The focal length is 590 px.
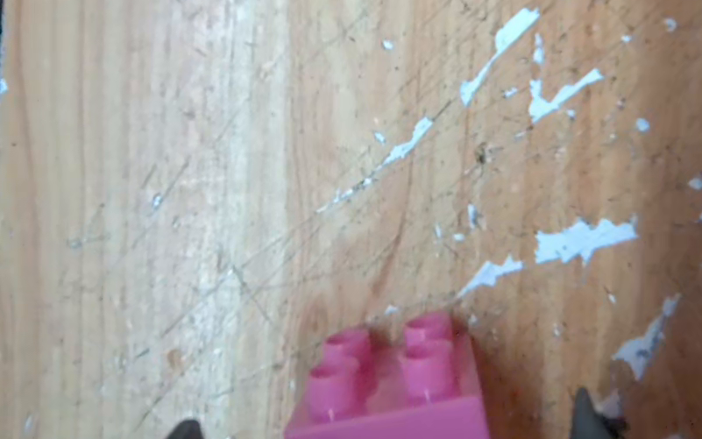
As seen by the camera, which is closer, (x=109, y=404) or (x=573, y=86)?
(x=573, y=86)

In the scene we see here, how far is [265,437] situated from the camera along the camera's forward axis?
0.134 m

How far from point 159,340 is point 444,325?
0.202ft

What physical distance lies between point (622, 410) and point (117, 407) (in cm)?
10.5

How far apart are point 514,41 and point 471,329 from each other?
2.22 inches

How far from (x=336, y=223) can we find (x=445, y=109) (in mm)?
32

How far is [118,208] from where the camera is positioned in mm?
133

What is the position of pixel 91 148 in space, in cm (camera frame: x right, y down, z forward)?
(-5.6, -1.5, 13.2)

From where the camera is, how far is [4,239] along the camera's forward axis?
0.449 feet

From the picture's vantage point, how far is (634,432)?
123 millimetres

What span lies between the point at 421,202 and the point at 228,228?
0.136 feet

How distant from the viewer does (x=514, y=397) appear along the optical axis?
12.5cm

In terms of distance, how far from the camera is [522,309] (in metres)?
0.123

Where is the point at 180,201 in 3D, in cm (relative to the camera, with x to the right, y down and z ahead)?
(-3.6, -0.5, 13.1)

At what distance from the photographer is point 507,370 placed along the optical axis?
0.125 meters

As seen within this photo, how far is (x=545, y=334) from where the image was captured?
123 millimetres

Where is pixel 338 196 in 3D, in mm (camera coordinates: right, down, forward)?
(-2, -5, 126)

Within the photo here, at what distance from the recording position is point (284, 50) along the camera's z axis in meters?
0.124
